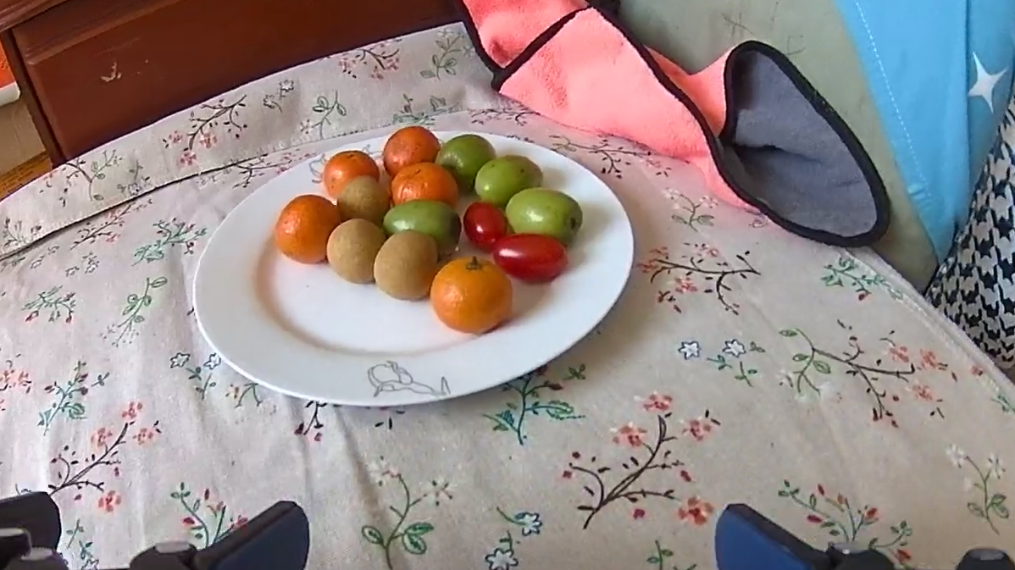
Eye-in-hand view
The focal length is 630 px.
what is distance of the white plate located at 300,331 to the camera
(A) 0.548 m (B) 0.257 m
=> B
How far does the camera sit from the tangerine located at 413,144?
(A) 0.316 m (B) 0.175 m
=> A
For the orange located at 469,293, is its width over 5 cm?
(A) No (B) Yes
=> A
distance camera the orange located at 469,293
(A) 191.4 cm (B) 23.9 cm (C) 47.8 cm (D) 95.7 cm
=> B
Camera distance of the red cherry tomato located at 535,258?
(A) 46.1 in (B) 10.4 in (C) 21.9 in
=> B
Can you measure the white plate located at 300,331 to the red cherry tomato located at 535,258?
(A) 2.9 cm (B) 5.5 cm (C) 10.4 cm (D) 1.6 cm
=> C
